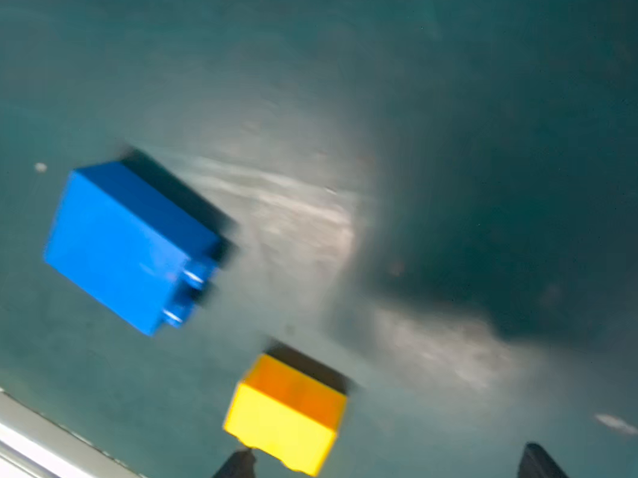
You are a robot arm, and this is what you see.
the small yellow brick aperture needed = 3.3cm
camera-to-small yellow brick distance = 12.3cm
